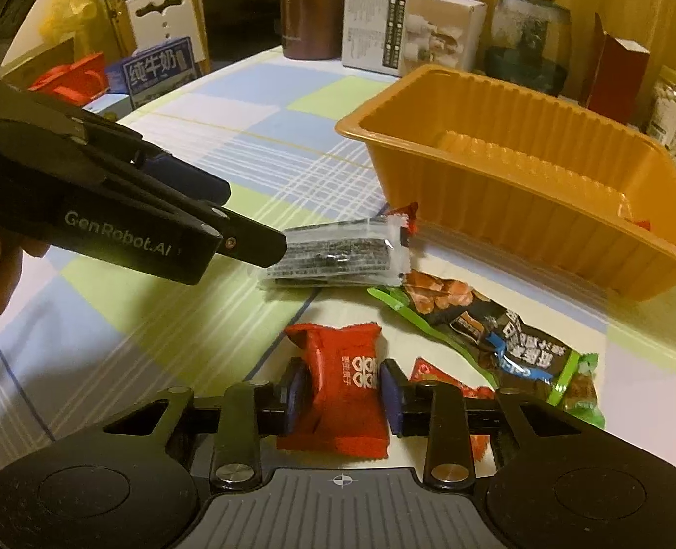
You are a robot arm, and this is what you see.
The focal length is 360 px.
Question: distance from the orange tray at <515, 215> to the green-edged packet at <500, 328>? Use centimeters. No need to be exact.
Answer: Best guess: 8 cm.

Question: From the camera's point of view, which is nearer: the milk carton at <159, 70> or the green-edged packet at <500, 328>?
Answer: Pretty sure it's the green-edged packet.

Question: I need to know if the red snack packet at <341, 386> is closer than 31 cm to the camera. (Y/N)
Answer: Y

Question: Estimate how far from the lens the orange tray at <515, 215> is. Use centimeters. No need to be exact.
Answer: It's about 20 cm away.

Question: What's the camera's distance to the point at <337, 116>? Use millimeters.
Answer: It's roughly 370 mm from the lens.

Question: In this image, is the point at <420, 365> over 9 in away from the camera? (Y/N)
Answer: N

